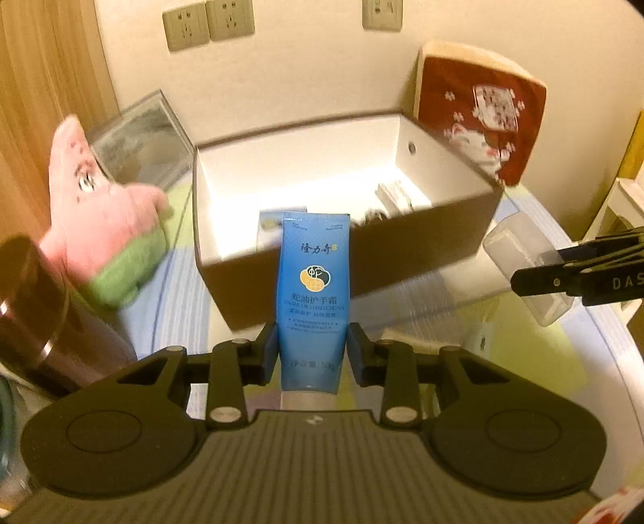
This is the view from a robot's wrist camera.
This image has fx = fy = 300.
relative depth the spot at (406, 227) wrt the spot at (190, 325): -51 millimeters.
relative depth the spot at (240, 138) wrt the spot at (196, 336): 86 millimeters.
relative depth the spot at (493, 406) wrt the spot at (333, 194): -425 millimeters.
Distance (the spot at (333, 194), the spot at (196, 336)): 300 millimeters.
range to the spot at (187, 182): 532 millimeters.
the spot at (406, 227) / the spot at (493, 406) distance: 238 millimeters.
